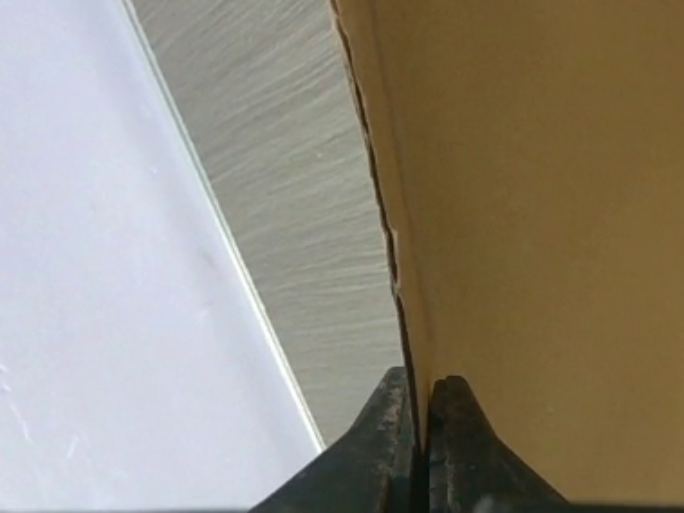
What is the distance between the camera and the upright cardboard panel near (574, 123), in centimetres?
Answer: 17.7 cm
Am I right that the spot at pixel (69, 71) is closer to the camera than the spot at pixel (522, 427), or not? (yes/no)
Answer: No
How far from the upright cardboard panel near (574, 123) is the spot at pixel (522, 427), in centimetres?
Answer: 7.1 cm
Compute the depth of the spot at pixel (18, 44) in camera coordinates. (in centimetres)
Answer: 64.2 cm
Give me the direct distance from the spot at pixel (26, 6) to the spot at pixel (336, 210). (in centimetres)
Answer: 32.8 cm
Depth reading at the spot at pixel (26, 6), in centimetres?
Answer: 64.9 cm
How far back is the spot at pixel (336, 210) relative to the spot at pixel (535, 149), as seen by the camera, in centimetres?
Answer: 33.5 cm
